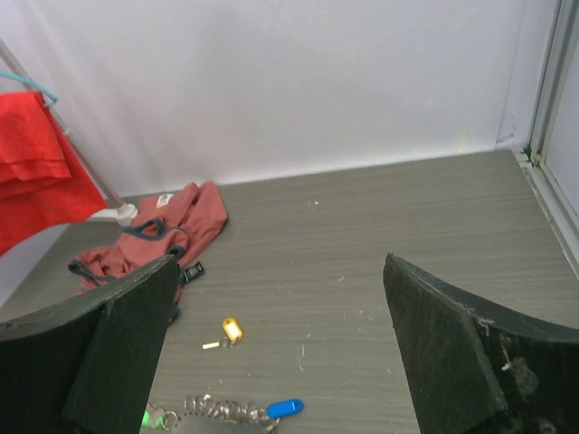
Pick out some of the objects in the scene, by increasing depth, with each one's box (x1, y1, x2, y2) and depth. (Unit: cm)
yellow key tag: [223, 317, 243, 343], 57.4 cm
red cloth: [0, 92, 106, 255], 64.6 cm
red cloth: [69, 183, 227, 288], 80.2 cm

